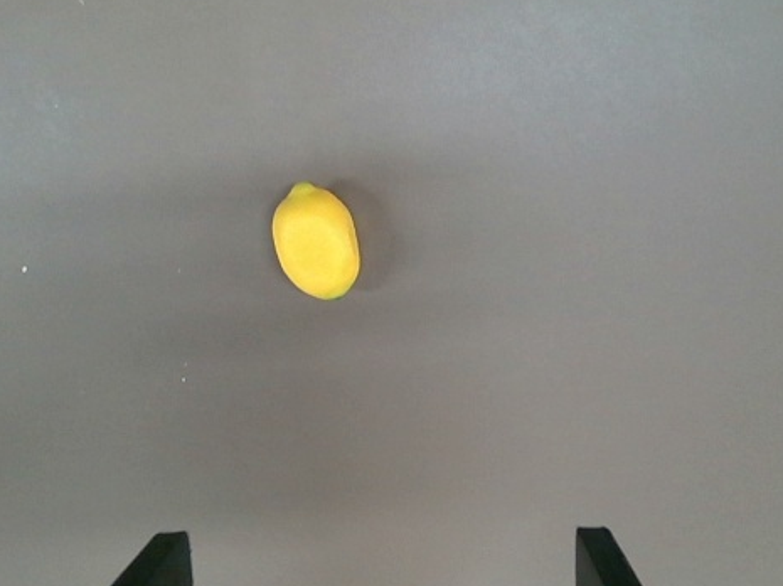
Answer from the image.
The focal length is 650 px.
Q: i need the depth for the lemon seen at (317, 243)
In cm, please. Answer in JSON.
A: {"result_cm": 48}
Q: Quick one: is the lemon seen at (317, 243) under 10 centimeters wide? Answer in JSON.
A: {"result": true}
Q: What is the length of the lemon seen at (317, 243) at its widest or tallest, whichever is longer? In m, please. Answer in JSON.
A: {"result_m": 0.09}
